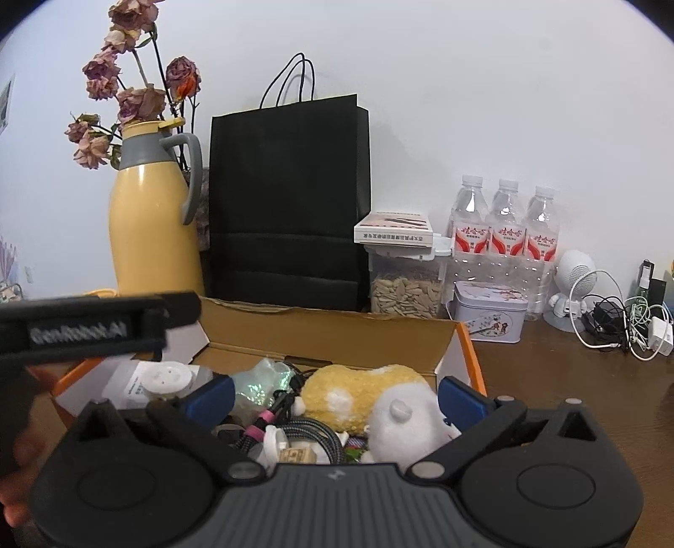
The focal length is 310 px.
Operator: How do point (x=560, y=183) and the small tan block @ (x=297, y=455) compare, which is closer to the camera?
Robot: The small tan block @ (x=297, y=455).
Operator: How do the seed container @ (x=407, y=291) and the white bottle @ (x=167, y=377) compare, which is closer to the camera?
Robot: The white bottle.
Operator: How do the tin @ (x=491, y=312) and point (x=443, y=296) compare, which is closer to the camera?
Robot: The tin @ (x=491, y=312).
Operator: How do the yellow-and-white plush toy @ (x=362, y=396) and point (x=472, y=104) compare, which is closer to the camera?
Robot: The yellow-and-white plush toy @ (x=362, y=396).
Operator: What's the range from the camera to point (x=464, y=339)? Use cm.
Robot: Roughly 27.1cm.
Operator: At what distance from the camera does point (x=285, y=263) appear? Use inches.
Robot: Roughly 18.4in.
